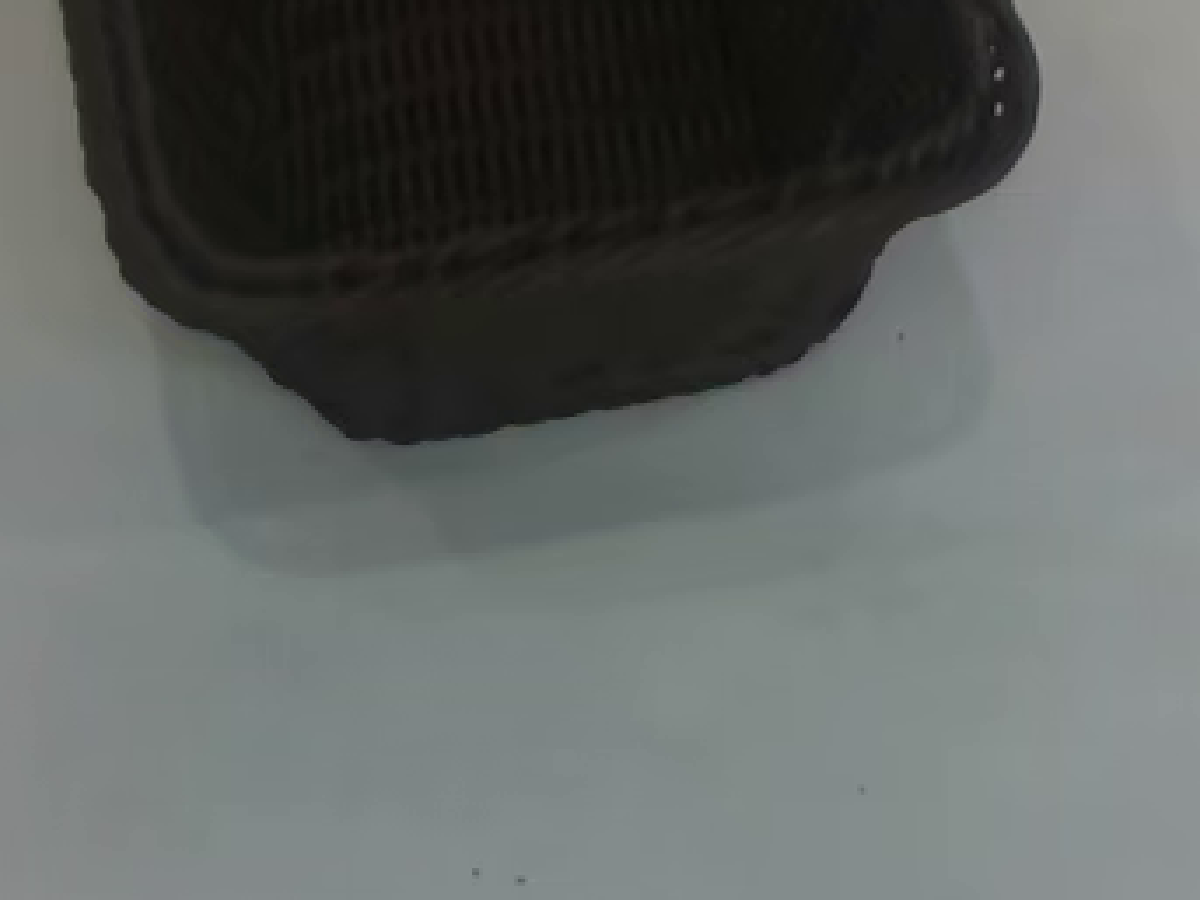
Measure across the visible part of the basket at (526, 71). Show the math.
Real size ~ 19.9 cm
Edge pixels: (78, 89), (1037, 89)
Size in pixels = 1037 - 78 = 959 px
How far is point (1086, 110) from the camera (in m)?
0.58
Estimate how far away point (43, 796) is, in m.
0.47
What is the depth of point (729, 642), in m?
0.49
